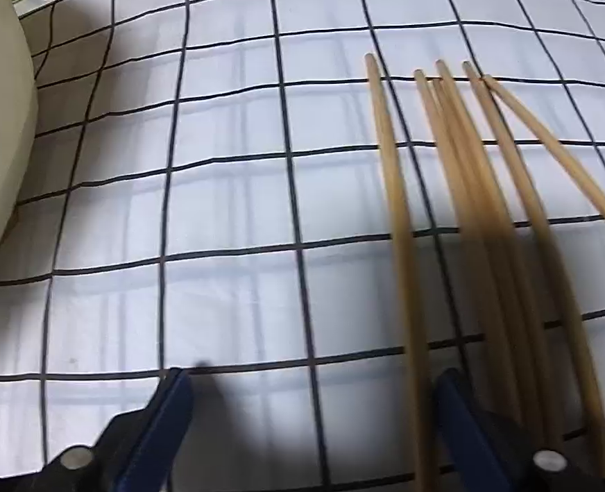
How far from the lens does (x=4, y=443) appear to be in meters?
0.113

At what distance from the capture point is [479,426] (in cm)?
8.2

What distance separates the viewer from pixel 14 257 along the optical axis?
0.480 feet

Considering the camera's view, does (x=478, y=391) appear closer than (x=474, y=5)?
Yes

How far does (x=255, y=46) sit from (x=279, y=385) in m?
0.156

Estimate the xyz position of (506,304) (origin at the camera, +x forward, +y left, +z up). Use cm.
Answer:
(12.9, -6.8, -1.9)

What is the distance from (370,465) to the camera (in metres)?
0.110

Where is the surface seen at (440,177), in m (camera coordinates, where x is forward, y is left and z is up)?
(0.152, -0.051, 0.026)

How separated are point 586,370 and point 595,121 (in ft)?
0.406

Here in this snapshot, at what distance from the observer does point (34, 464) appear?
0.362 ft

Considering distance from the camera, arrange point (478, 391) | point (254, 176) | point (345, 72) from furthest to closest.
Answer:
point (345, 72), point (254, 176), point (478, 391)

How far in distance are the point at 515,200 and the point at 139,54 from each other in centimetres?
19.2

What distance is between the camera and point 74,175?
16.2 centimetres

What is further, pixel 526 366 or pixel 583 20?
pixel 583 20

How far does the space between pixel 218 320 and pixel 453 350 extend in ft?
0.246

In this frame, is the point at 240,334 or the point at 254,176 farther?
the point at 254,176

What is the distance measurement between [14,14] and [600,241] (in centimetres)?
26.7

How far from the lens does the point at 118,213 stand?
15.2cm

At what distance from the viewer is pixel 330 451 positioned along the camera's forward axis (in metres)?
0.113

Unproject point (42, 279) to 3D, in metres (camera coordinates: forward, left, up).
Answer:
(0.141, 0.100, -0.012)

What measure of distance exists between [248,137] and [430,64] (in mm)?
93

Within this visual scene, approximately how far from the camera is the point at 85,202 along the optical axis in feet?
0.510

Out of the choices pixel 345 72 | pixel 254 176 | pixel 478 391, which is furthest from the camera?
pixel 345 72
